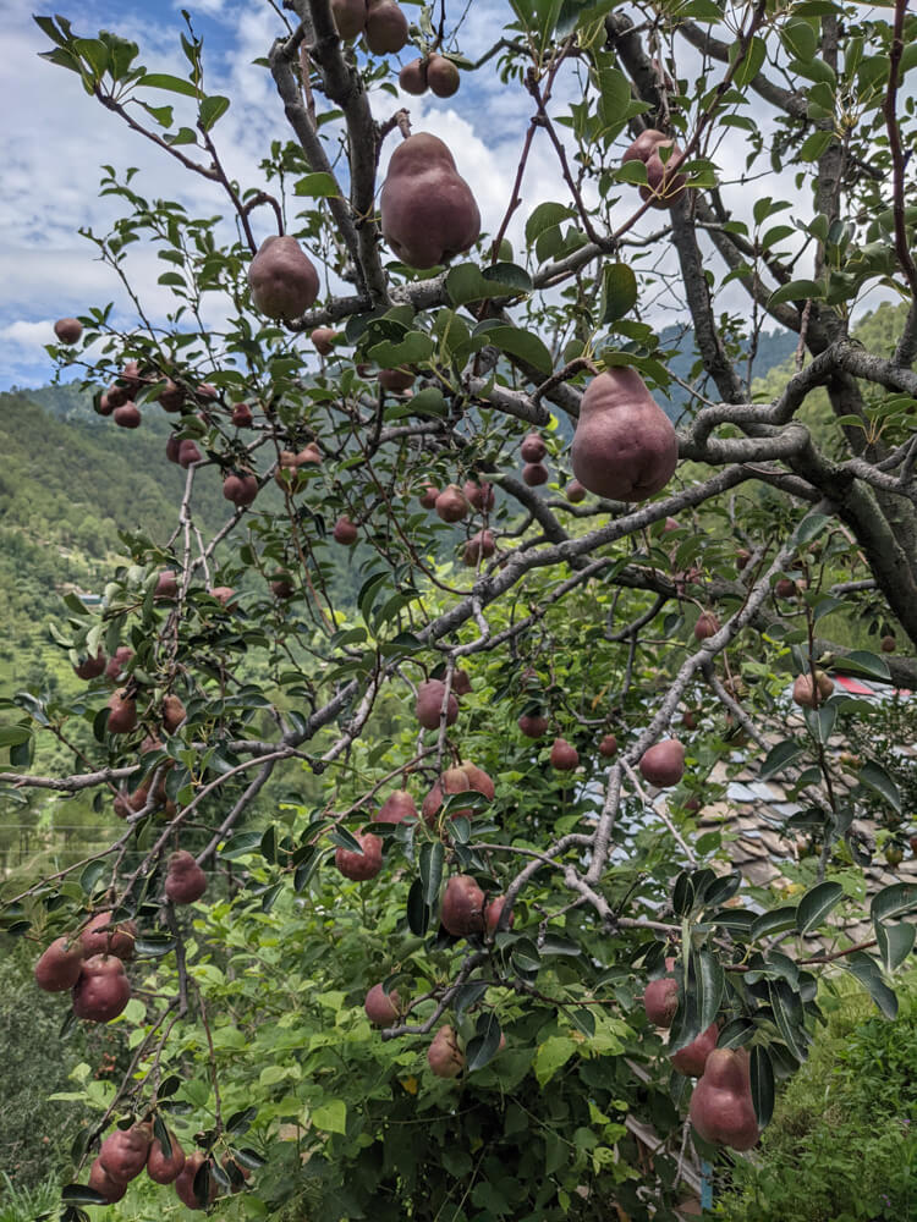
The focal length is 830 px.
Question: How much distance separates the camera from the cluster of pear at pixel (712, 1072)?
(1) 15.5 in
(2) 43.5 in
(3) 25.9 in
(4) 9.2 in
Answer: (3) 25.9 in

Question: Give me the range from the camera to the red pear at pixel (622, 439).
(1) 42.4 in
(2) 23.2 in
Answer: (2) 23.2 in

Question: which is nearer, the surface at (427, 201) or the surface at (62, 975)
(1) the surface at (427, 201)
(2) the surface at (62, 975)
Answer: (1) the surface at (427, 201)

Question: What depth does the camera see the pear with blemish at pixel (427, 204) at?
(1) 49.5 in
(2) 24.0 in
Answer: (2) 24.0 in

